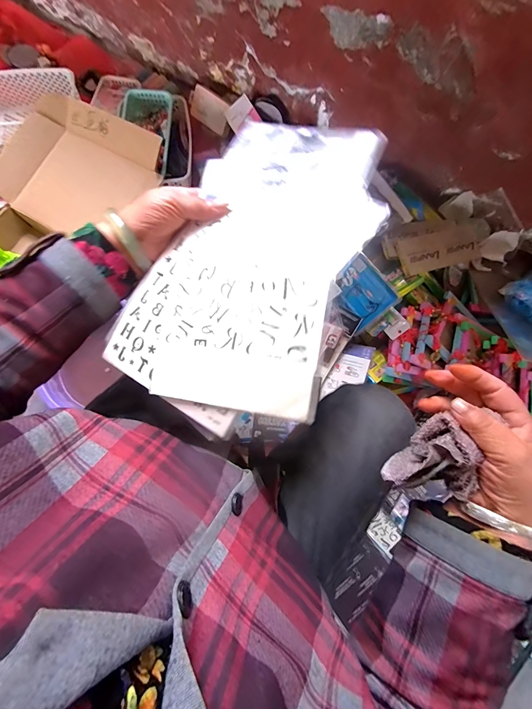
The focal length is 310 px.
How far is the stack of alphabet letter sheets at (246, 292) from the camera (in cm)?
32.1
